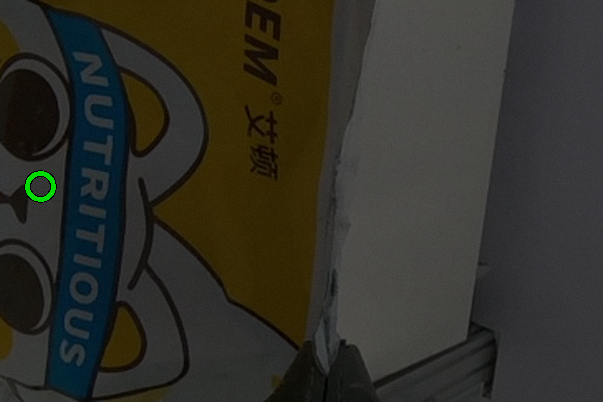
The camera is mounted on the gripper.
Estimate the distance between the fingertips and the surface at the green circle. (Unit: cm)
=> 9.1 cm
